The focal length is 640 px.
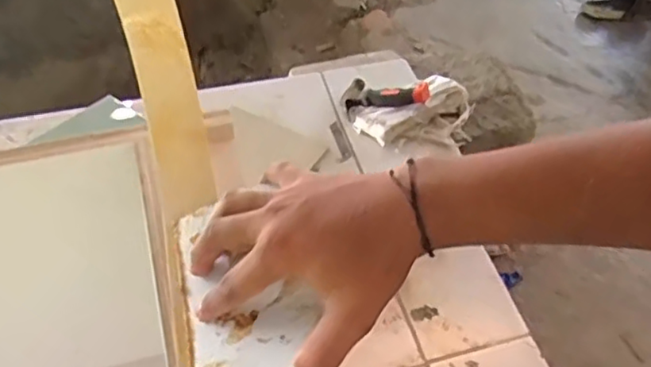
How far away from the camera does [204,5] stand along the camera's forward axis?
230.7cm

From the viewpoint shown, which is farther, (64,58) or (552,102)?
(64,58)

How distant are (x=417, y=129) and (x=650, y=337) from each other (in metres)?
0.56

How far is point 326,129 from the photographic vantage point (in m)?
1.10

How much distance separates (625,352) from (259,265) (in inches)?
38.68

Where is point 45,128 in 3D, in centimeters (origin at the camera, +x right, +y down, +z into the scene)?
(-48.6, -9.6, 110.6)

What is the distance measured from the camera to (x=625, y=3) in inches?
79.81

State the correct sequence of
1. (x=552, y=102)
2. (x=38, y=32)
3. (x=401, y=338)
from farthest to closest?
(x=38, y=32), (x=552, y=102), (x=401, y=338)

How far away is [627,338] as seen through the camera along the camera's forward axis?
1131mm

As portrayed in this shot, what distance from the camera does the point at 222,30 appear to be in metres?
2.35

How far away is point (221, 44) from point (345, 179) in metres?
2.09

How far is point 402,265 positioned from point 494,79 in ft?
3.03

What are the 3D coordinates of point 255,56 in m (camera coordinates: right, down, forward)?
(-0.263, -0.476, 2.380)

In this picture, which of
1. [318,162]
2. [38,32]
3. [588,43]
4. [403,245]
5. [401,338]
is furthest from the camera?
[38,32]

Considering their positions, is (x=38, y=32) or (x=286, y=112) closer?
(x=286, y=112)

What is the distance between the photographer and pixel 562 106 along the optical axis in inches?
67.89

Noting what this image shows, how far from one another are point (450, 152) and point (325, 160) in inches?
8.58

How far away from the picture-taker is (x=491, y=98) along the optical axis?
1171 mm

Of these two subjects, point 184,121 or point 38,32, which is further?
point 38,32

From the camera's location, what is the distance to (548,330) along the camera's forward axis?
1.14m

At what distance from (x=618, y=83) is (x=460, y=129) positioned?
3.227 ft

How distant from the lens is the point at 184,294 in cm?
42.7

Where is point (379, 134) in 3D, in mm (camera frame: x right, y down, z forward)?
(89, -81, 1061)
